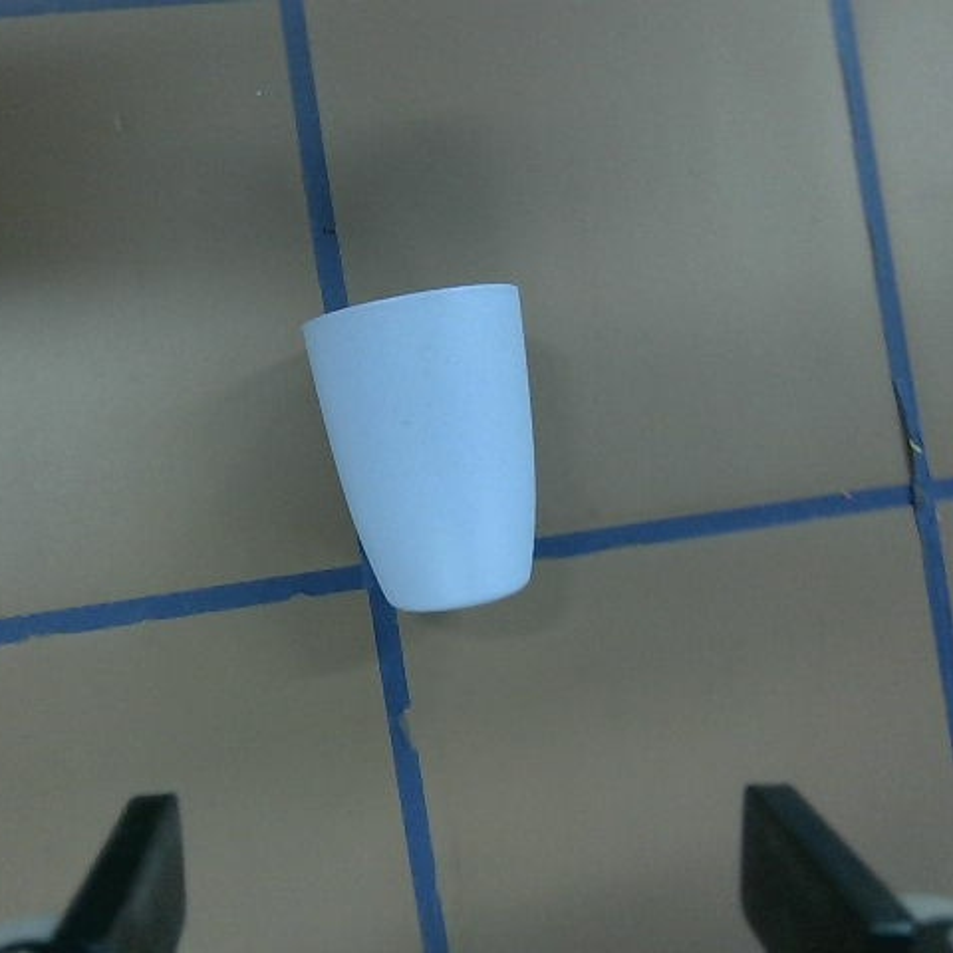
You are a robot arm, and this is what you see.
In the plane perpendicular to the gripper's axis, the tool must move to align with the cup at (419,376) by 0 cm to the left and 8 cm up.
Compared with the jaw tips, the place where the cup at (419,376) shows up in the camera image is higher.
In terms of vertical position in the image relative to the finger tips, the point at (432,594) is further up.
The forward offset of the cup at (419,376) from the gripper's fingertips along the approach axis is 14 cm.
